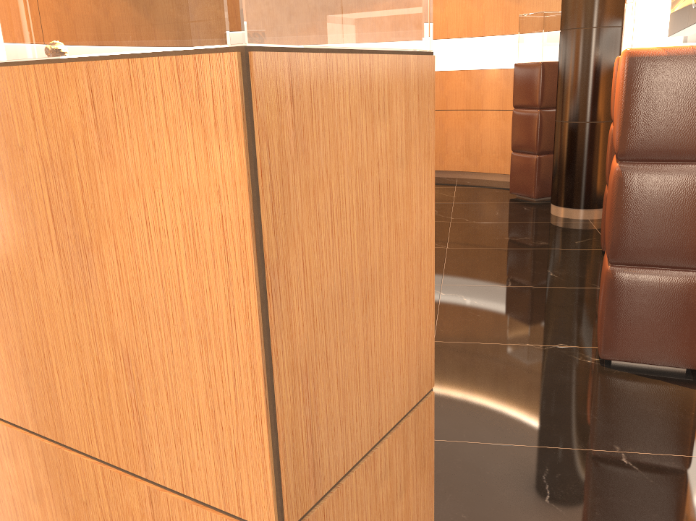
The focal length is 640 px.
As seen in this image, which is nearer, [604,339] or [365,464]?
[365,464]

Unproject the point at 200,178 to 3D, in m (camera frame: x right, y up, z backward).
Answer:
(-0.15, 0.08, -0.63)

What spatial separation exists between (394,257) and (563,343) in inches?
112

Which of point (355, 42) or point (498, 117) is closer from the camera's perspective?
point (355, 42)

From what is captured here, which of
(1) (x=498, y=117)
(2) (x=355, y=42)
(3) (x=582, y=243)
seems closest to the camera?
(2) (x=355, y=42)

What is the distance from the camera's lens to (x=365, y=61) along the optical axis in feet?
2.42

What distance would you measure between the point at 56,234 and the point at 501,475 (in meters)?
1.98

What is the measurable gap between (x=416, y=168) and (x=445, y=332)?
2.87 metres

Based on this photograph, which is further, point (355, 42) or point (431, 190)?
point (431, 190)

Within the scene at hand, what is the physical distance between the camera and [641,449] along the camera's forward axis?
96.9 inches

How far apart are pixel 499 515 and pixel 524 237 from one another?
3.85 meters

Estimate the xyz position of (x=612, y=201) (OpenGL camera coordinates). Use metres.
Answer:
(1.22, 0.27, -2.95)

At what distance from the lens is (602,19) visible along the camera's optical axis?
5742 millimetres

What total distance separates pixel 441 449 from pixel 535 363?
93cm

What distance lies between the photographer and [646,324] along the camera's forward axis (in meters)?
3.02

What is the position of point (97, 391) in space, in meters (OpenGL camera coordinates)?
(-0.32, -0.17, -0.83)

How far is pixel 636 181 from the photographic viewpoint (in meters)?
2.87

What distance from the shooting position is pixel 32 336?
87 centimetres

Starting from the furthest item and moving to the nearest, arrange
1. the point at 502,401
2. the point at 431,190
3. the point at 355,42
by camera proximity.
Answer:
the point at 502,401 > the point at 431,190 > the point at 355,42

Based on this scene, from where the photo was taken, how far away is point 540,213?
6585 millimetres

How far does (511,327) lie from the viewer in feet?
12.1

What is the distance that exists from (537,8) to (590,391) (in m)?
6.09

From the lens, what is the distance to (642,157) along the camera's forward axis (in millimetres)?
2843
